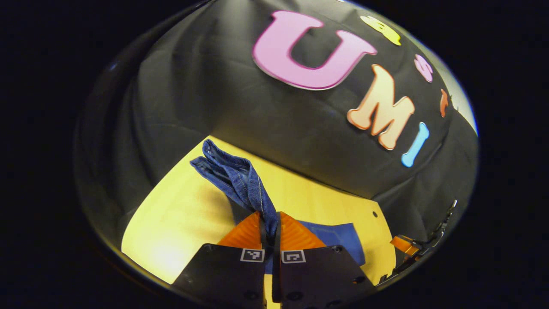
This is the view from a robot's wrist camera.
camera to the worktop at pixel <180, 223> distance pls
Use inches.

The camera is 8.8 in from the worktop at pixel <180, 223>.

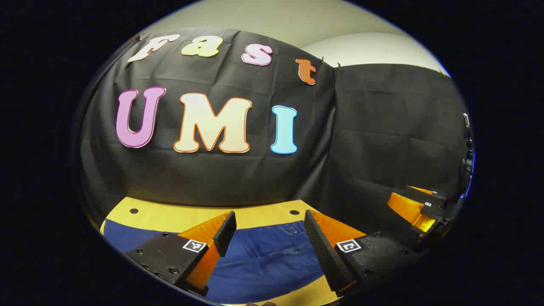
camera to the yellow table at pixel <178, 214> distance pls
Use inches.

The camera is 17.0 in from the yellow table at pixel <178, 214>.

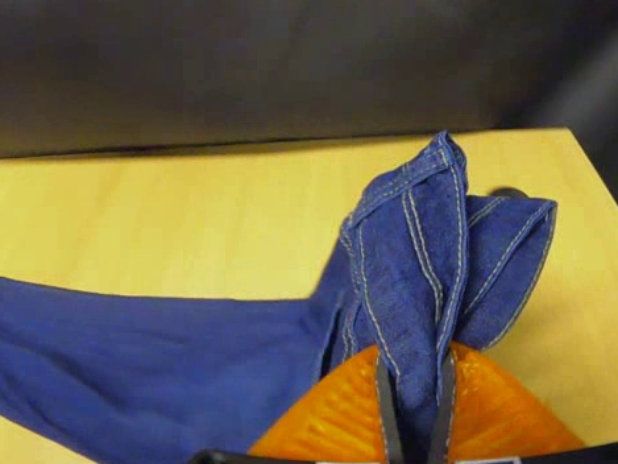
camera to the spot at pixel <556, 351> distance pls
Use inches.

The camera is 8.0 in from the spot at pixel <556, 351>.

